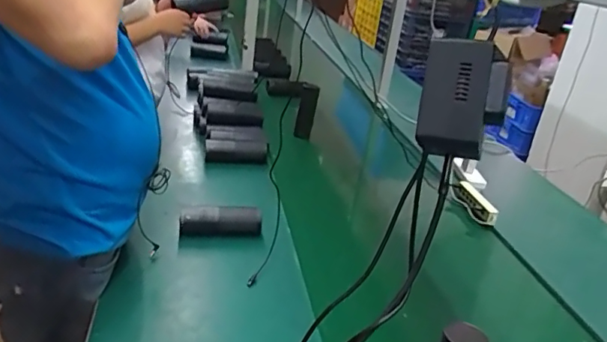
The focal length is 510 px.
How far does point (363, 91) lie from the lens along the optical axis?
2.383 meters

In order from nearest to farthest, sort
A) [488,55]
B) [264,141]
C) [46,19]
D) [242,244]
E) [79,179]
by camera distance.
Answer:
[488,55] < [46,19] < [79,179] < [242,244] < [264,141]

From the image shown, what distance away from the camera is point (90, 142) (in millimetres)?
741

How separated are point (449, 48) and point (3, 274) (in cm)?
72.4

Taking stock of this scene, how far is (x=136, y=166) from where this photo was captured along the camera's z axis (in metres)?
0.824

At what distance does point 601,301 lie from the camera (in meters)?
1.278

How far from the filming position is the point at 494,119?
356 mm

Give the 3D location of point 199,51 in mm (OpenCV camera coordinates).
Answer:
(-552, -636, 2714)

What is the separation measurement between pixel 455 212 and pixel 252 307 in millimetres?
652

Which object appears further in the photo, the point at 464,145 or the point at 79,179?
the point at 79,179

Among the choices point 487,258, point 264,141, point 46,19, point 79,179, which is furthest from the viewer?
point 264,141

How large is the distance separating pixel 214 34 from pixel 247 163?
4.975 ft

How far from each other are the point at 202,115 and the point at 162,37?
25.5 centimetres

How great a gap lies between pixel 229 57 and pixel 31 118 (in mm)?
1998

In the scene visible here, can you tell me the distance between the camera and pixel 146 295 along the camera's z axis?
0.884 meters

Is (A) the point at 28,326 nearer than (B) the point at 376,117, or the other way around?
(A) the point at 28,326

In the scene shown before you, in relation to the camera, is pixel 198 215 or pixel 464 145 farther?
pixel 198 215

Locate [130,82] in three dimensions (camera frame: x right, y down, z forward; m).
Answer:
(-0.272, -0.140, 0.802)

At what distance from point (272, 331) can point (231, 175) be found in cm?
53.2

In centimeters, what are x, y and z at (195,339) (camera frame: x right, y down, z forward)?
(-17.2, 26.7, 81.0)

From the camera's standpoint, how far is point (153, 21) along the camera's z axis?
1.526 m

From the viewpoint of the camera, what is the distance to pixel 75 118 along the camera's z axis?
2.367 feet

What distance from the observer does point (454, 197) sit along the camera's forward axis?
134.0cm
